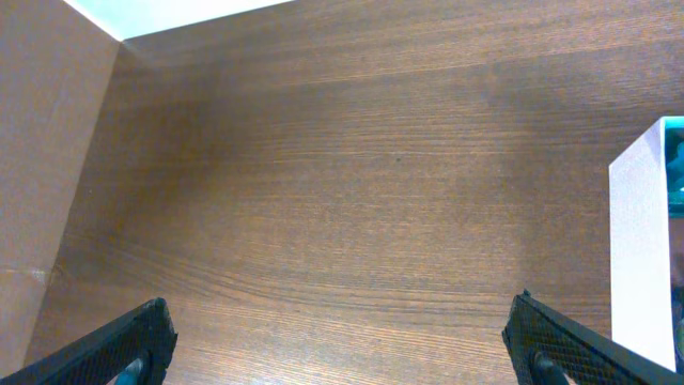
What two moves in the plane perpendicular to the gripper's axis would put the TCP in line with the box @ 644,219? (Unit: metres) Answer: right 0.205 metres, then down 0.046 metres
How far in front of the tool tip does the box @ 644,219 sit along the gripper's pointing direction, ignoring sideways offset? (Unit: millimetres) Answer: 130 millimetres
